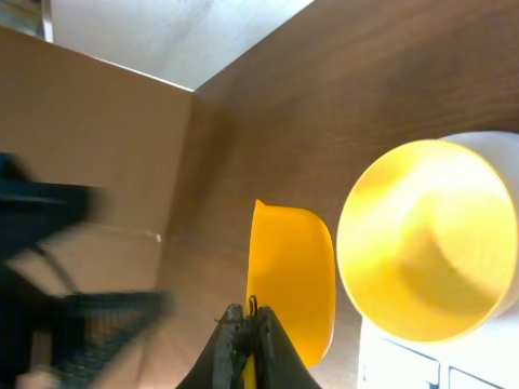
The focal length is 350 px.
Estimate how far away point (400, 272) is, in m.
0.256
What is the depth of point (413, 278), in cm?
24.9
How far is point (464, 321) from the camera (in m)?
0.195
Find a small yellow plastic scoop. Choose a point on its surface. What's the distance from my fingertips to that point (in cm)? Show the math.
Where the fingertips would meet: at (253, 322), depth ≈ 9.5 cm
Small yellow plastic scoop: at (292, 286), depth ≈ 11.1 cm
Ahead = object depth − fingertip depth = 11.1 − 9.5 = 1.6 cm
Right of the fingertips ≈ 1.2 cm
Down from the fingertips ≈ -0.5 cm
Straight-line distance = √(ahead² + right² + down²) = √(1.6² + 1.2² + (-0.5)²) = 2.1 cm
